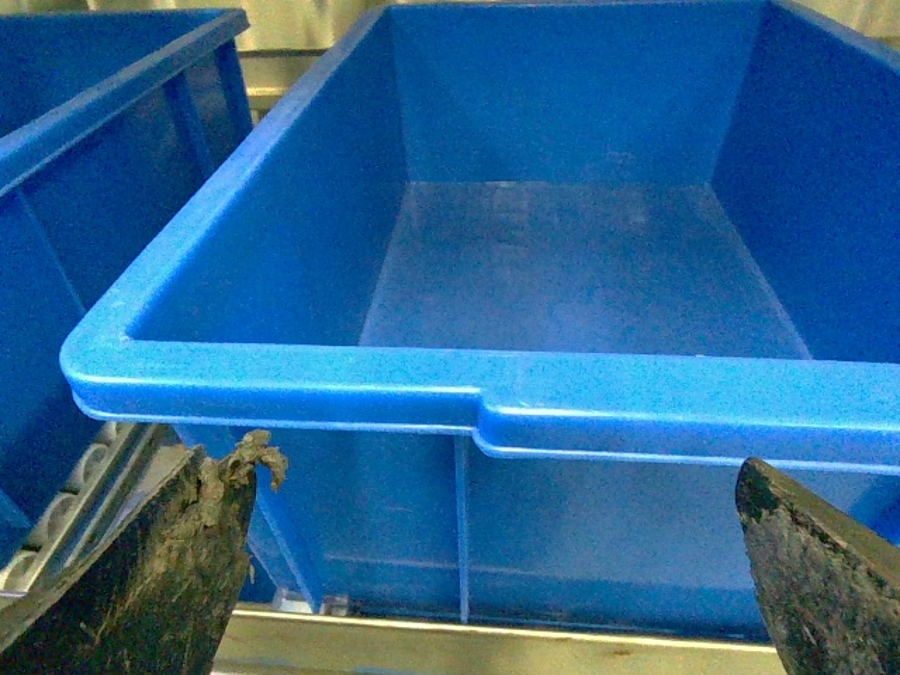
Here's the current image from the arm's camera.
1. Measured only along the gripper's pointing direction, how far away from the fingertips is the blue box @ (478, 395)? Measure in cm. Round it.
3 centimeters
